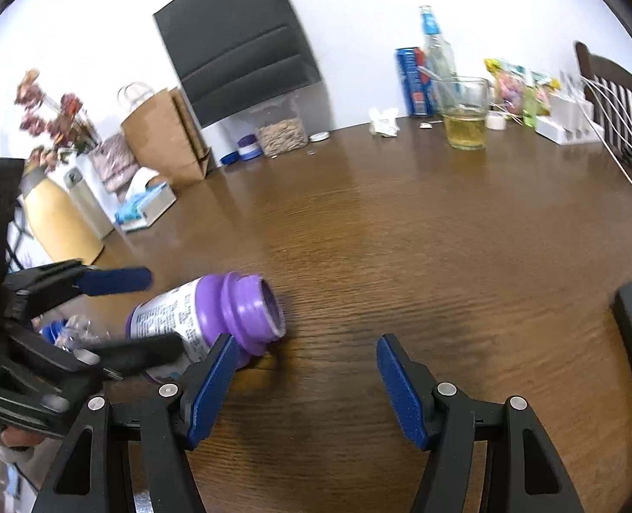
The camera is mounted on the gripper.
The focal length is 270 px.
Relative to the camera, the paper bag near (x=165, y=143) sits at a depth of 21 inches.
Seen from the camera, the tissue box near (x=147, y=203) lies further off than the purple container near (x=225, y=311) by about 13 inches.
The surface at (x=278, y=491) sits 4 inches from the camera.
Seen from the camera, the surface at (x=414, y=65) lies at a depth of 16 inches.
A string stretched from the purple container near (x=225, y=311) to the tissue box near (x=147, y=203) would measure 18 inches.
From the lens, the surface at (x=357, y=68) is about 19 inches away.
From the viewpoint of this photo, the surface at (x=302, y=282) is 8 inches away.
